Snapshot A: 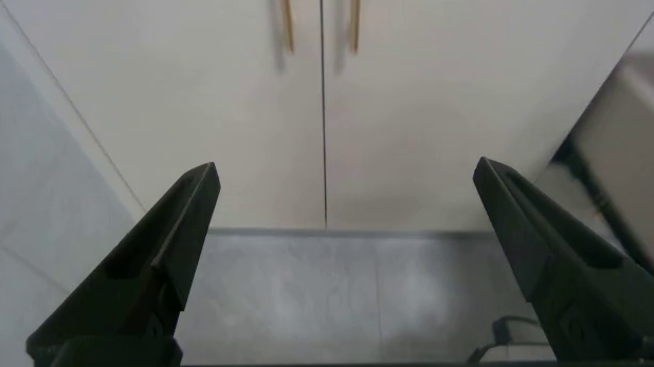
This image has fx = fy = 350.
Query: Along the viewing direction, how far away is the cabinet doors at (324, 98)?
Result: 51.0cm.
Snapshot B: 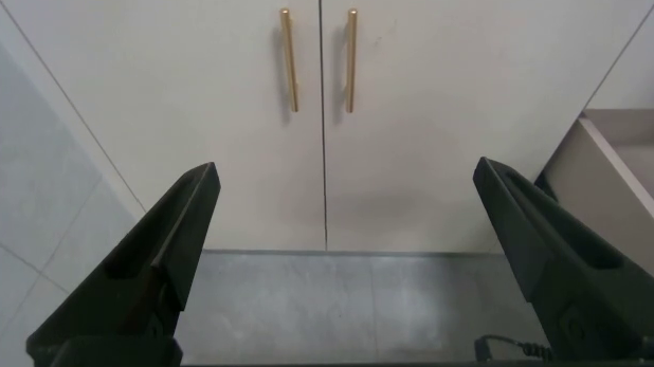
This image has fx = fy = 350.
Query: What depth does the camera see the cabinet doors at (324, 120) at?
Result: 53.7cm.
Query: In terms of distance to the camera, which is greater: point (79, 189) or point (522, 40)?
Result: Point (79, 189).
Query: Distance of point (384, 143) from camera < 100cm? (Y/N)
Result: Y.
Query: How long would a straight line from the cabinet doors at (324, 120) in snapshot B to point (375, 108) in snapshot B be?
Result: 7.9cm.
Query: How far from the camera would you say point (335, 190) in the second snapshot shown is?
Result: 66.4cm.
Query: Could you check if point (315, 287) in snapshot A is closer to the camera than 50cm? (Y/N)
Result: N.
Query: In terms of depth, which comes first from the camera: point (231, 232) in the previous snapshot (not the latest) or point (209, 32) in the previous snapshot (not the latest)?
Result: Point (209, 32) in the previous snapshot (not the latest).
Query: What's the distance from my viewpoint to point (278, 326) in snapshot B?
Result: 79.7cm.
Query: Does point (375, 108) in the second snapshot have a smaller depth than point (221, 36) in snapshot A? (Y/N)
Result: N.
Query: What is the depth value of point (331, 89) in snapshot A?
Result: 49.7cm.
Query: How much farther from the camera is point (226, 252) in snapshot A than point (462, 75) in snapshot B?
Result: 33.0cm.
